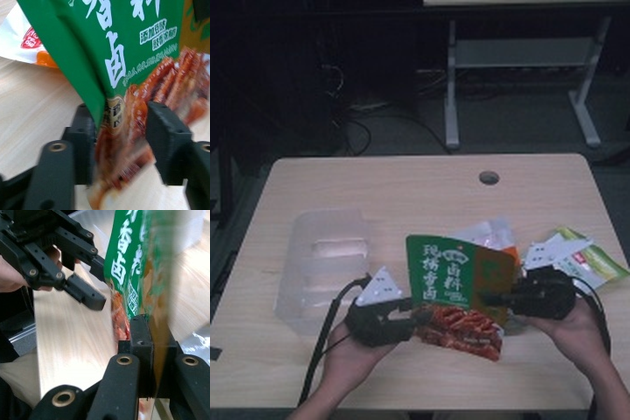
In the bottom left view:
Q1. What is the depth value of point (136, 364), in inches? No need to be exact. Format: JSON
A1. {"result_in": 3}

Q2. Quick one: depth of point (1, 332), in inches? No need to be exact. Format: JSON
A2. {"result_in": 21}

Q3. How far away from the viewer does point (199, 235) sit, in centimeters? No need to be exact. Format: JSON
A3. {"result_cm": 32}

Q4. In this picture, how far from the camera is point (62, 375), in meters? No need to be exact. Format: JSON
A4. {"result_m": 0.25}

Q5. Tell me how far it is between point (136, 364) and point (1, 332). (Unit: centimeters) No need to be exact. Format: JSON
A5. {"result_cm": 56}

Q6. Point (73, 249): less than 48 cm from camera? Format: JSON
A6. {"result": true}

